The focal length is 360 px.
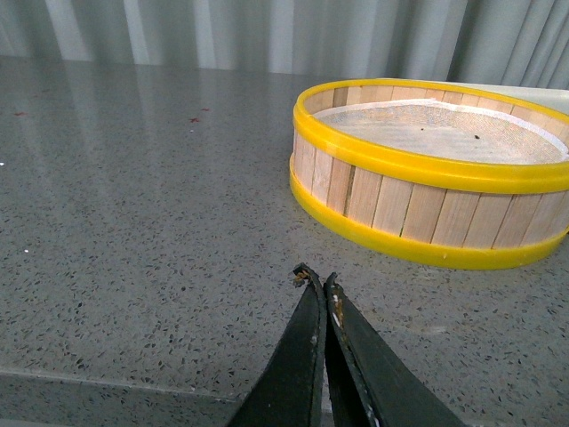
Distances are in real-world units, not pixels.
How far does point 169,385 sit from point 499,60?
79.4cm

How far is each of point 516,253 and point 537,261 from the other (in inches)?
1.02

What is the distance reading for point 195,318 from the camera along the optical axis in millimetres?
175

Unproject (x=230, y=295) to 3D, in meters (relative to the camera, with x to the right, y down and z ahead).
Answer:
(-0.029, 0.041, 0.190)

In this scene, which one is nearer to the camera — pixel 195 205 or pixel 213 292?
pixel 213 292

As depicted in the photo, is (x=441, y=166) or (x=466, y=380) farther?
(x=441, y=166)

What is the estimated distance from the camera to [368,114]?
37.0 centimetres

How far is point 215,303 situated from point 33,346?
83 mm

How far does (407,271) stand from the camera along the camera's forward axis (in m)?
0.213

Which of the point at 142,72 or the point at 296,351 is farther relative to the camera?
the point at 142,72

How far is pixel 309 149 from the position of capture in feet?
0.791

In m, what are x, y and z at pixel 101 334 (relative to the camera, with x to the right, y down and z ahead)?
(-0.085, 0.054, 0.165)

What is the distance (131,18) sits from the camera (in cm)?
68.3

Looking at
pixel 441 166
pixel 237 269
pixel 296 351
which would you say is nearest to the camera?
pixel 296 351

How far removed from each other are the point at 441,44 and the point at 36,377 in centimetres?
77.1

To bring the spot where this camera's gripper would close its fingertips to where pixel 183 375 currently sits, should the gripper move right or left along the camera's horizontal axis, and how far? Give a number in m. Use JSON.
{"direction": "left", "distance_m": 0.052}

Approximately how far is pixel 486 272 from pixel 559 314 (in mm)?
40

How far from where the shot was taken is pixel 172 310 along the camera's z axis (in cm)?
17.9

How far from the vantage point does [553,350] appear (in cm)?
16.7

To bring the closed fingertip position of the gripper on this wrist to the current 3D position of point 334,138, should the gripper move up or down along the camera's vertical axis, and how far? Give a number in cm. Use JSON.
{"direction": "up", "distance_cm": 7.0}

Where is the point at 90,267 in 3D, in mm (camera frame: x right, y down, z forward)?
(-112, 28, 204)

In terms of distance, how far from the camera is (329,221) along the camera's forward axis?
244 millimetres

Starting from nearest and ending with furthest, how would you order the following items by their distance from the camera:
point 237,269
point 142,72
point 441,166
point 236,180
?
point 441,166 < point 237,269 < point 236,180 < point 142,72

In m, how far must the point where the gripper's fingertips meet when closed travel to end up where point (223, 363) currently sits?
0.077

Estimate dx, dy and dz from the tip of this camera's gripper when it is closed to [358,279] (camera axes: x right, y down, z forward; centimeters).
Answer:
(3.4, 1.4, 10.3)

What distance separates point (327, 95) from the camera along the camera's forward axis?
337 mm

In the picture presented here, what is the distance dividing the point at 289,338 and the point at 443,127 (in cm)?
34.9
